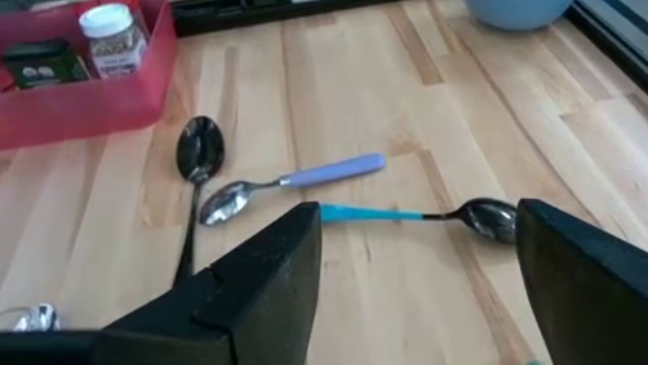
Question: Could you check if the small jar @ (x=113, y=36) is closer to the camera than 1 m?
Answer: yes

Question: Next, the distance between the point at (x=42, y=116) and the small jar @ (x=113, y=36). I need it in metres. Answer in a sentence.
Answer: It's about 0.106 m.

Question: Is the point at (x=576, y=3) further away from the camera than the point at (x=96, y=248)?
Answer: yes

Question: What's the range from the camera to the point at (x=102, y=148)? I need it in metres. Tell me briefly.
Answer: Approximately 0.522 m.

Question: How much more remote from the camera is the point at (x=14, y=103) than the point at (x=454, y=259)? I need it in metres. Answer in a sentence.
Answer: It's 0.131 m farther away.

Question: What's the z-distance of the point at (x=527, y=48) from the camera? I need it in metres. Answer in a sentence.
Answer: Its depth is about 0.542 m.

